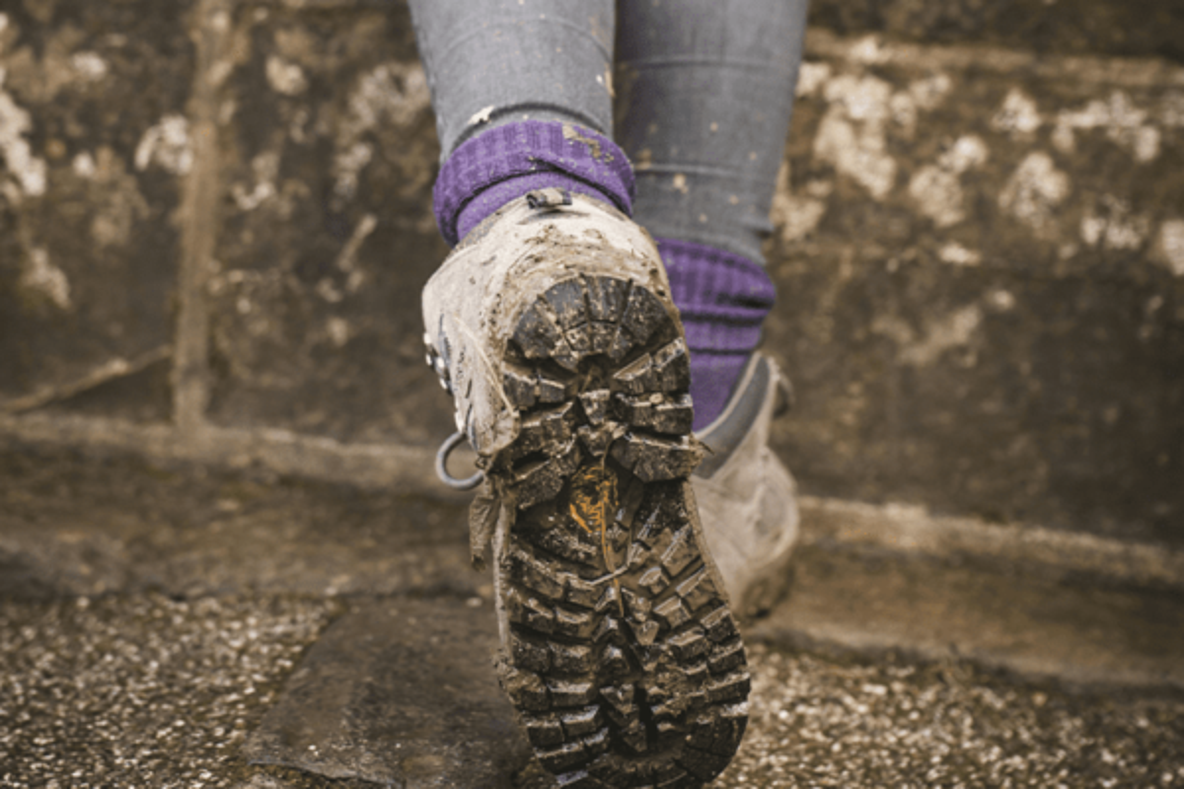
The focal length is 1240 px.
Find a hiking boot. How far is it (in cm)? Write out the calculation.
Location: (748, 492)
Opposite edges: (750, 616), (752, 356)
Size in the image = sqrt((752 - 750)**2 + (616 - 356)**2) = 260 px
Physical size ~ 15.2 cm
Depth = focal length * physical size / size in the image = 1240 * 15.2 / 260 = 72.5 cm
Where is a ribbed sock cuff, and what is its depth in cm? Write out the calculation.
Location: (527, 170)
Opposite edges: (437, 188), (624, 154)
Size in the image = sqrt((624 - 437)**2 + (188 - 154)**2) = 190 px
Physical size ~ 8.7 cm
Depth = focal length * physical size / size in the image = 1240 * 8.7 / 190 = 56.8 cm
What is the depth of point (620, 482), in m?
0.54
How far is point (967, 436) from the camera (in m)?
0.98
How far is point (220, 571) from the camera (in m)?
0.81
